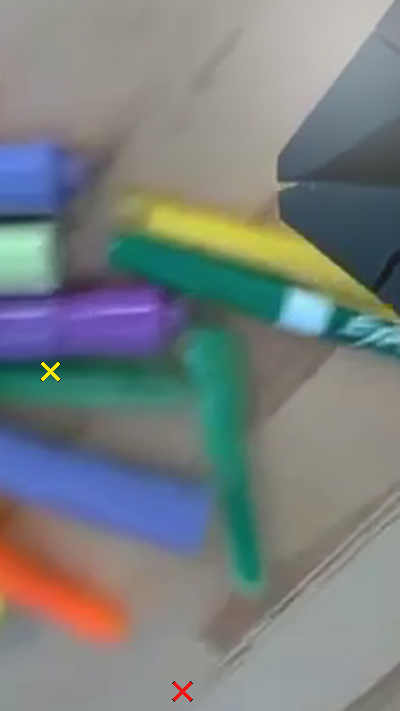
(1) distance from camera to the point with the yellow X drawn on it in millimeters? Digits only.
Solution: 206
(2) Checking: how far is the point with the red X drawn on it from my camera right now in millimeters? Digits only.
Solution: 259
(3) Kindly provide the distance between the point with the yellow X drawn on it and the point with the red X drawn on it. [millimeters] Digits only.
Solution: 120
